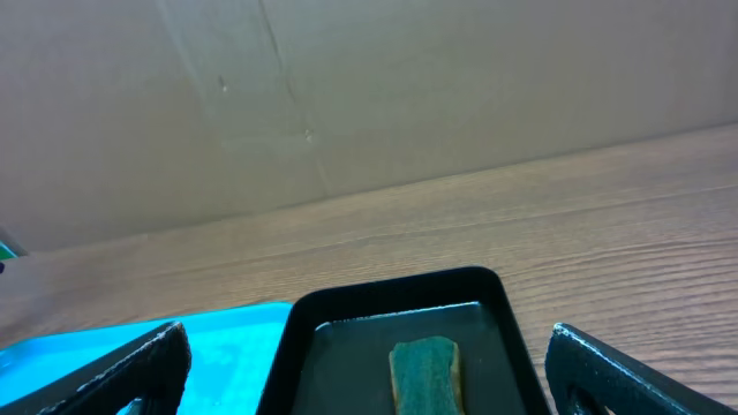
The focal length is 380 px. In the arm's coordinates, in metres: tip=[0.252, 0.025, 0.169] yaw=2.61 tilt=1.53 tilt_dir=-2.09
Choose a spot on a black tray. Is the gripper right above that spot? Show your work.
Black tray: pixel (349, 322)
Going straight down, the gripper lands: below the picture
Gap right in the picture ~ -0.062 m
Gap up in the picture ~ 0.202 m
Picture right, in the arm's axes = (cos(yaw), sin(yaw)) = (cos(2.61), sin(2.61)) = (-0.862, 0.507)
Picture up, in the arm's axes = (-sin(yaw), cos(yaw)) = (-0.507, -0.862)
Move = gap right * picture right + gap up * picture up = -0.062 * (-0.862, 0.507) + 0.202 * (-0.507, -0.862) = (-0.049, -0.206) m
New position = tip + move = (0.252, 0.025) + (-0.049, -0.206) = (0.203, -0.181) m
Length of the move = sqrt((-0.049)**2 + (-0.206)**2) = 0.212 m
Lined up (within 0.02 m)? 0.212 >= 0.02, so no
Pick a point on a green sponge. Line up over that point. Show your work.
Green sponge: pixel (423, 359)
Going straight down, the gripper lands: below the picture
Gap right in the picture ~ 0.004 m
Gap up in the picture ~ 0.121 m
Picture right, in the arm's axes = (cos(yaw), sin(yaw)) = (cos(2.61), sin(2.61)) = (-0.862, 0.507)
Picture up, in the arm's axes = (-sin(yaw), cos(yaw)) = (-0.507, -0.862)
Move = gap right * picture right + gap up * picture up = 0.004 * (-0.862, 0.507) + 0.121 * (-0.507, -0.862) = (-0.065, -0.102) m
New position = tip + move = (0.252, 0.025) + (-0.065, -0.102) = (0.187, -0.077) m
Length of the move = sqrt((-0.065)**2 + (-0.102)**2) = 0.121 m
Lined up before the move (within 0.02 m)? 0.121 >= 0.02, so no
